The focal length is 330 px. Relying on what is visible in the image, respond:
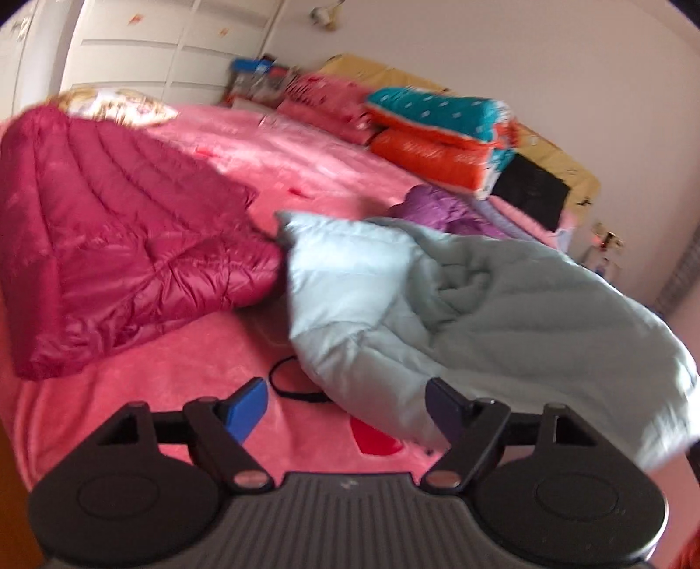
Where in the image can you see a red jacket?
(113, 245)

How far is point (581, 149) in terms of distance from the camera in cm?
134.5

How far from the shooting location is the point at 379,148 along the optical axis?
143.7 centimetres

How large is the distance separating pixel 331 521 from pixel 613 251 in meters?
2.095

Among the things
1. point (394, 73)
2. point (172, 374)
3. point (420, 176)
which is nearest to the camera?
point (172, 374)

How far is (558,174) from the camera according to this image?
4.577 feet

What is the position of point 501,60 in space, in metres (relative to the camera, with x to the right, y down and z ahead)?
(0.903, -1.468, 1.372)

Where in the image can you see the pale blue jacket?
[459,315]

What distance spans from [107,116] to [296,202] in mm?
516

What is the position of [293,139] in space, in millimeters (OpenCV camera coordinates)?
(-206, -615, 1080)

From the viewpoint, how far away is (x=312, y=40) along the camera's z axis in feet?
6.162

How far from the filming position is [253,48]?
6.576 feet

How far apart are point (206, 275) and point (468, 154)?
131.2 cm

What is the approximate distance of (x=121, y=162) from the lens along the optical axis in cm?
29.0

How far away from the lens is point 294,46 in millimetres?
1961

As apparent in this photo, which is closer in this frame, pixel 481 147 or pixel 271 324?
pixel 271 324

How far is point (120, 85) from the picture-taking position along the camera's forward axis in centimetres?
137.0

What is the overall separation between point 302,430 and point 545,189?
1559 mm

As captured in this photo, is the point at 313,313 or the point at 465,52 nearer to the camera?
the point at 313,313

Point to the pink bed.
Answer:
[323, 174]
